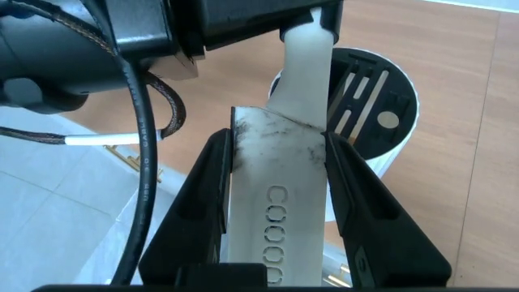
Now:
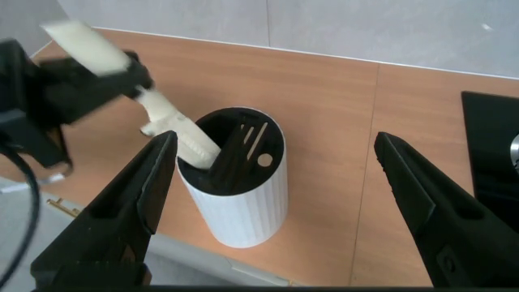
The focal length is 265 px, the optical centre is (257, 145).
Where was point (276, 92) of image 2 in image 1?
[358, 42]
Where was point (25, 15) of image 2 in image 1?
out of view
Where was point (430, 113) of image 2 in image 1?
out of view
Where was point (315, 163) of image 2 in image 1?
hidden
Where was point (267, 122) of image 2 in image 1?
[387, 70]
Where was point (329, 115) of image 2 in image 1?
[428, 75]
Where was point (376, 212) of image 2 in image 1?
[491, 200]
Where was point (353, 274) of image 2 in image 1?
[459, 270]
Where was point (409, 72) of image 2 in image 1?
out of view
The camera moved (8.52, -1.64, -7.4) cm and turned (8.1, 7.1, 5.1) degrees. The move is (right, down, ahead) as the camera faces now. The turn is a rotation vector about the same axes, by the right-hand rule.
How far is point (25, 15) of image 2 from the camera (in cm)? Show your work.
In image 1: out of view, so can't triangulate
Depth ≈ 84.2 cm
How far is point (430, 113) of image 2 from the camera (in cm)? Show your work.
In image 1: out of view, so can't triangulate
Depth ≈ 63.7 cm
